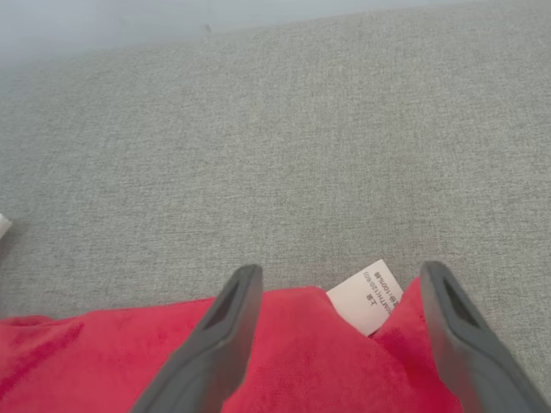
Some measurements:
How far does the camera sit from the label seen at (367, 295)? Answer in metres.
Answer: 0.176 metres
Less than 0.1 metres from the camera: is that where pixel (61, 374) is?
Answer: No
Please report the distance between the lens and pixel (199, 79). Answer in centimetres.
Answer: 28.7 centimetres
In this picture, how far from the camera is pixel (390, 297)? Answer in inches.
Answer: 6.8 inches
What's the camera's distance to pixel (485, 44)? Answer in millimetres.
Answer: 243 millimetres
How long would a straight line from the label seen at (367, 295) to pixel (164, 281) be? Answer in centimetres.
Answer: 10.1 centimetres
